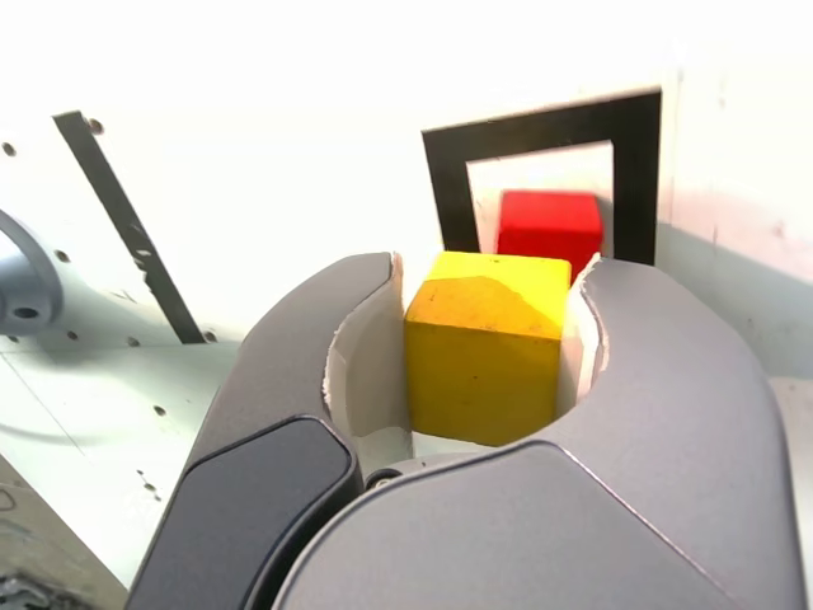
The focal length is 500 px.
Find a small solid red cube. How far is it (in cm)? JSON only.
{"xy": [543, 223], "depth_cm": 19.4}
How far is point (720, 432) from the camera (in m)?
0.06
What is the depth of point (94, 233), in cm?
29.4
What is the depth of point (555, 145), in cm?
21.1
